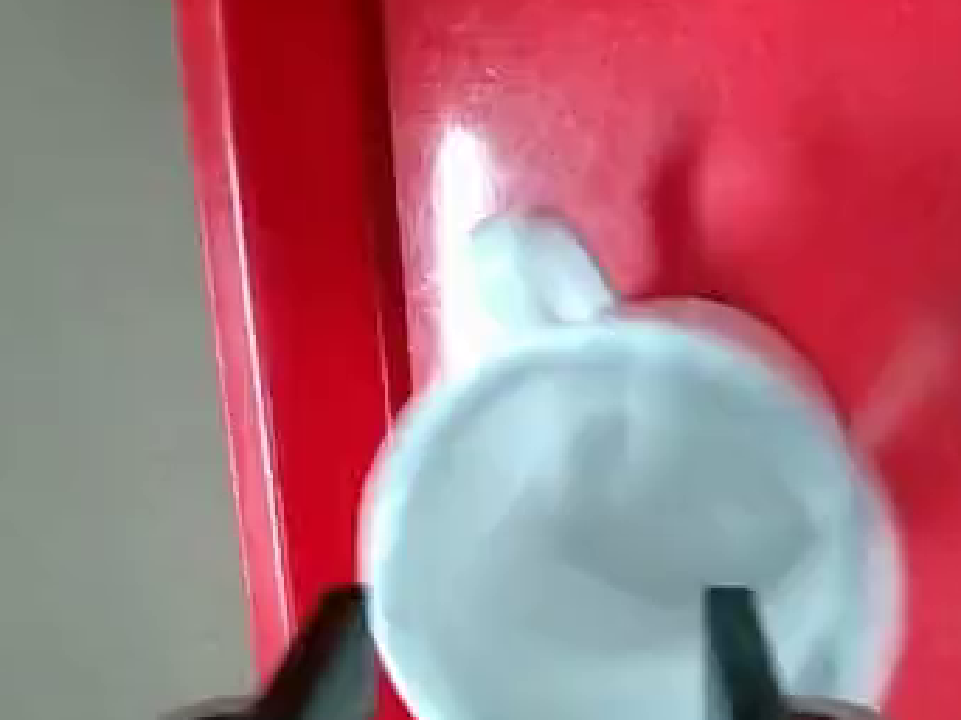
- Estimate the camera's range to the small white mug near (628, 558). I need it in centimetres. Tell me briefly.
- The estimated depth of the small white mug near (628, 558) from the camera is 20.2 centimeters.
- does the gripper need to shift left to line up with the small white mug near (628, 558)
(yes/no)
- No.
